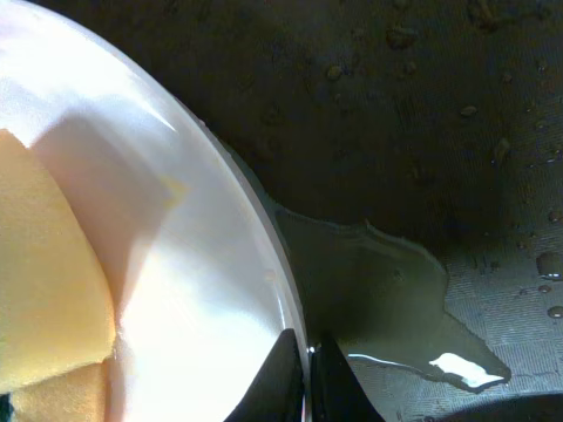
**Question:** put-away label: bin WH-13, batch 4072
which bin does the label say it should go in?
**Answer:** it should go in bin WH-13.

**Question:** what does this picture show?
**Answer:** a close-up of a gripper at the rim of a white dish holding a yellowish spongy block, next to a wet dark surface.

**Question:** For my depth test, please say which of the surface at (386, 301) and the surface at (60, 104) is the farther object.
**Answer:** surface at (60, 104)

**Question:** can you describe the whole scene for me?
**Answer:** a shiny white dish fills the left side, with a thick yellowish sponge-like piece sitting in it. the dark surface beside it is wet, with a puddle and scattered droplets. the dark tips of a gripper poke in at the bottom, right by the dish's rim.

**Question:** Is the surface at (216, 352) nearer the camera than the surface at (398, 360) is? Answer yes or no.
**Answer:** no

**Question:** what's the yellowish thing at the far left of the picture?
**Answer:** it looks like a sponge.

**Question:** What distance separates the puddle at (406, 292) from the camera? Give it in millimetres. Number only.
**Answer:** 89

